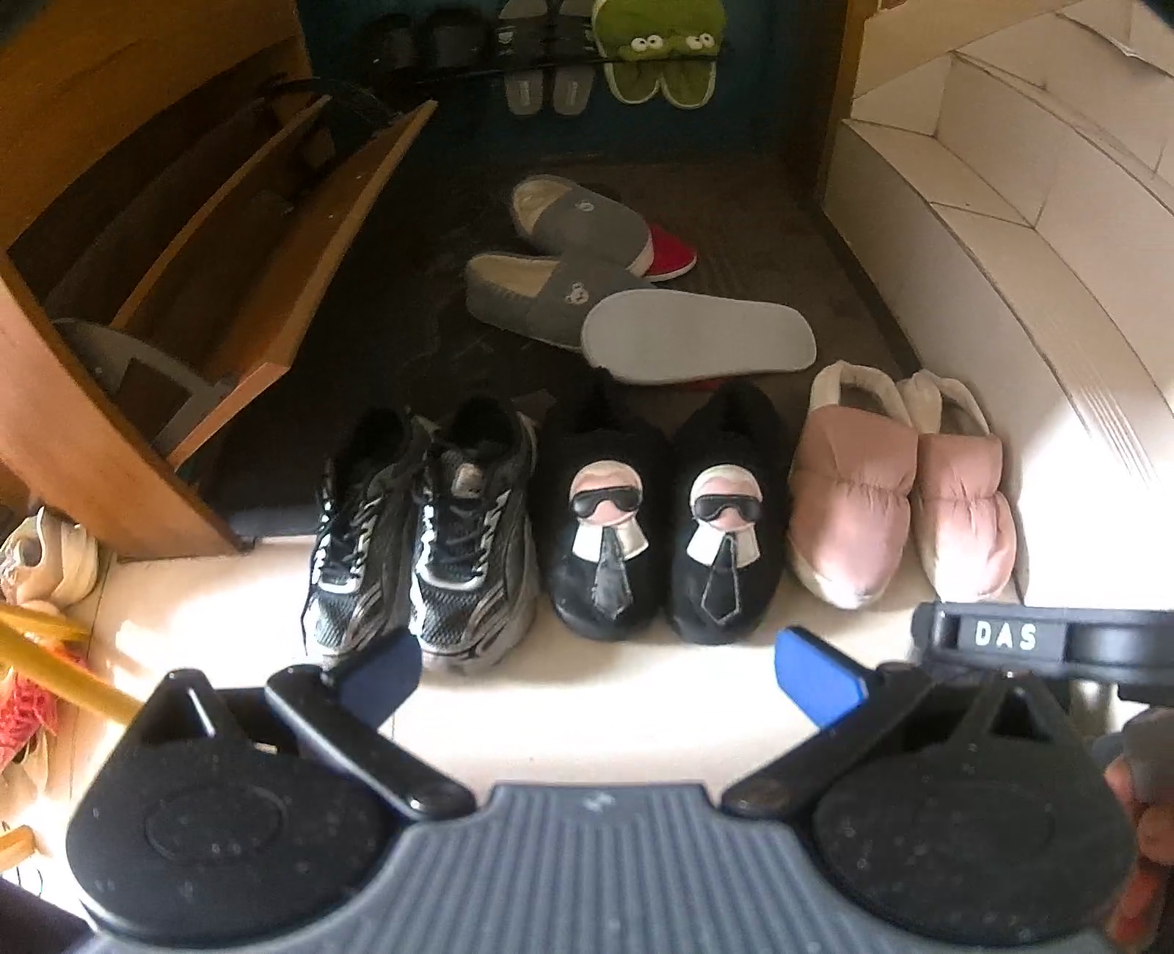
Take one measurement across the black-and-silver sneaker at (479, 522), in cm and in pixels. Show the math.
Actual size: about 22.1 cm
Opposite edges: (467, 671), (490, 397)
Apparent size = sqrt((490 - 467)^2 + (671 - 397)^2) = 275 px
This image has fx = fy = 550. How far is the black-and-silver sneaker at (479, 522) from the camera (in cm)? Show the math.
Depth = focal length * actual size / apparent size = 550 * 22.1 / 275 = 44.2 cm
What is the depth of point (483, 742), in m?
0.396
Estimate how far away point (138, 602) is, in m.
0.459
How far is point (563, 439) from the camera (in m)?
0.438
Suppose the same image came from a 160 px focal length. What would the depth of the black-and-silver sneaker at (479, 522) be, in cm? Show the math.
Depth = focal length * actual size / apparent size = 160 * 22.1 / 275 = 12.9 cm
